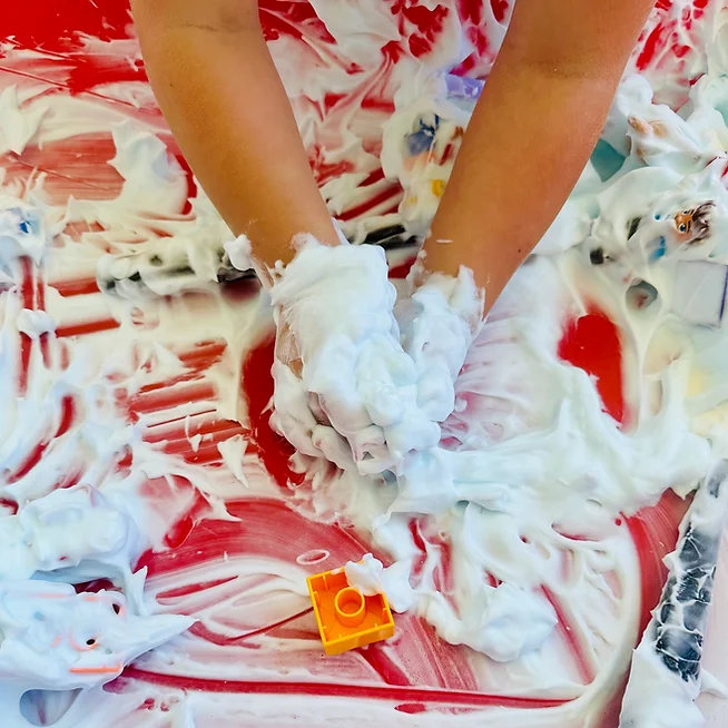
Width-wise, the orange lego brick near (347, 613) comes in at 2.8 centimeters.
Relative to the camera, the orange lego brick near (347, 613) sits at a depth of 46.1 centimeters.
